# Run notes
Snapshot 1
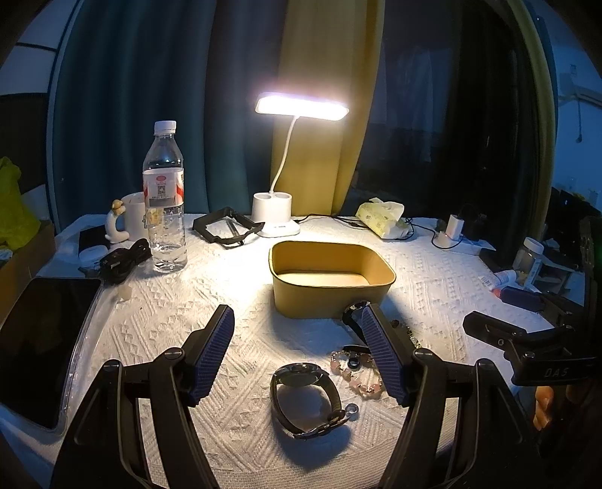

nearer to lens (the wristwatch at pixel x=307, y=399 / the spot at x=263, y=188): wristwatch at pixel x=307, y=399
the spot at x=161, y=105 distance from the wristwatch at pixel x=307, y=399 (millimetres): 607
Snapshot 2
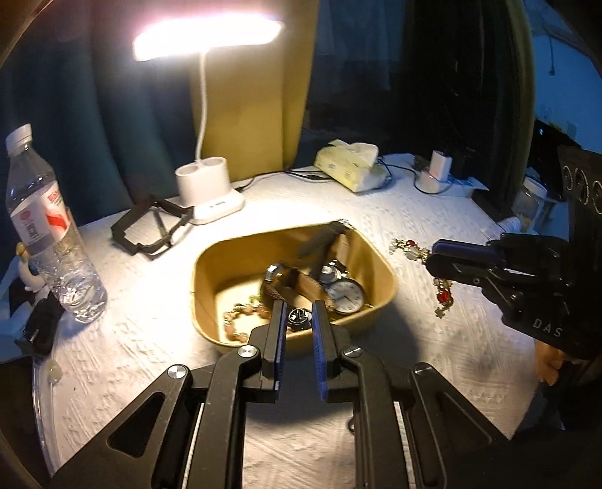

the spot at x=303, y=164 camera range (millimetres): 532
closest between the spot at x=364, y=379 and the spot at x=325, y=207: spot at x=364, y=379
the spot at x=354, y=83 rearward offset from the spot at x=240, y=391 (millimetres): 405
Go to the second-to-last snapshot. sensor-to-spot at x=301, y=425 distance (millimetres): 153
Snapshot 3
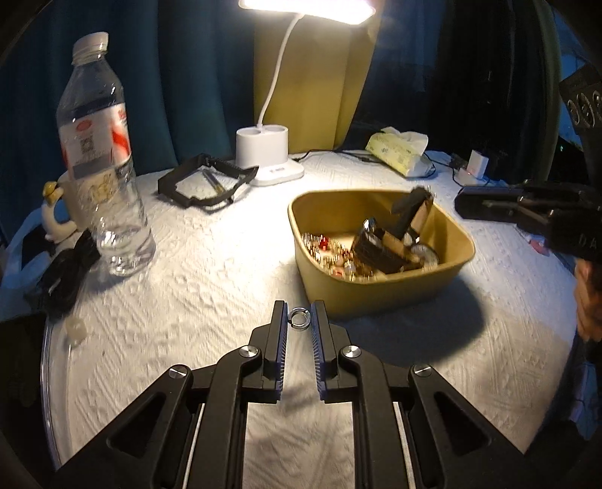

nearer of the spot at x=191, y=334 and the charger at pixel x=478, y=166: spot at x=191, y=334
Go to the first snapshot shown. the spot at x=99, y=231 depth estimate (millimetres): 339
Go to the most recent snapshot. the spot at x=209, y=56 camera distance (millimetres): 262
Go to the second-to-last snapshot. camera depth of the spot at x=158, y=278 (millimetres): 241
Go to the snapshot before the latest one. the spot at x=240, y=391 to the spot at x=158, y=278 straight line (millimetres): 235
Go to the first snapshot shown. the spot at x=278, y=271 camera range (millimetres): 353
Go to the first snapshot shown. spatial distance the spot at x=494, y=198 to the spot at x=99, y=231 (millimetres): 1313
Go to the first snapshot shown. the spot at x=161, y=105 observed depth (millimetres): 393
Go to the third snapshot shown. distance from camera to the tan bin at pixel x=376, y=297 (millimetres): 150
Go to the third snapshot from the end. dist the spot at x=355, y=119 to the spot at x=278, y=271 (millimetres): 407
